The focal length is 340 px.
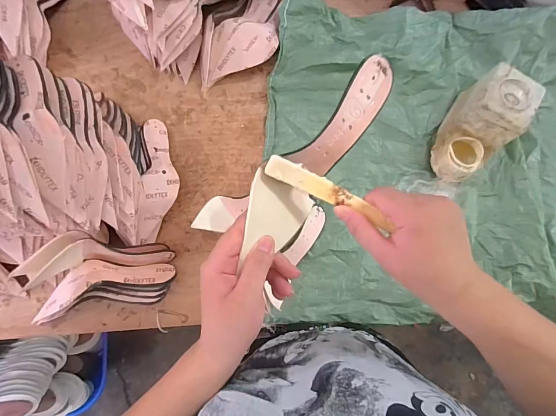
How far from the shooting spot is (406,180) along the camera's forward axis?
698mm

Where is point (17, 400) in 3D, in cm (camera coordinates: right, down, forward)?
(-64.2, 47.4, 84.0)

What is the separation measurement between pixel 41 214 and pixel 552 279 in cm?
85.8

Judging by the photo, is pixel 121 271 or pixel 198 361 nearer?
pixel 198 361

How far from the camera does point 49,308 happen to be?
1.846ft

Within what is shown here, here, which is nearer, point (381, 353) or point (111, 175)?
point (381, 353)

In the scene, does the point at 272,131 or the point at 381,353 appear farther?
the point at 272,131

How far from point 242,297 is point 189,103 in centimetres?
53.4

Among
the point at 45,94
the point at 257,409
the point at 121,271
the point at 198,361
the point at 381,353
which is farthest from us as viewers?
the point at 121,271

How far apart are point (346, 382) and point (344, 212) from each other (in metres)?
0.153

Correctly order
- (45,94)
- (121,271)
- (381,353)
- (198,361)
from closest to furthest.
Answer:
1. (198,361)
2. (381,353)
3. (45,94)
4. (121,271)

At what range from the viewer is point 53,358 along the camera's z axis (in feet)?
3.035

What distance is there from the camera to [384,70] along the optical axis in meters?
0.338

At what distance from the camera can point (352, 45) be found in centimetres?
71.6

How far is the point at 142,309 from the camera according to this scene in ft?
2.092

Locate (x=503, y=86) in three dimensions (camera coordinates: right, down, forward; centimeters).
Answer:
(40.9, -22.0, 61.9)

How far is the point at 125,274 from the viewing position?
607 millimetres

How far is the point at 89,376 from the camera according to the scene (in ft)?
3.764

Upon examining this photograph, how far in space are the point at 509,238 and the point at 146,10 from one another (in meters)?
0.804

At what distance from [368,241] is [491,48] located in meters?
0.663

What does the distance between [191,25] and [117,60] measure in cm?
18.2

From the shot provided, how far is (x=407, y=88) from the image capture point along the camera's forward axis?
0.723 m

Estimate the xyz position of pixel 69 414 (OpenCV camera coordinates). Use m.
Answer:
(-0.606, 0.601, 0.993)
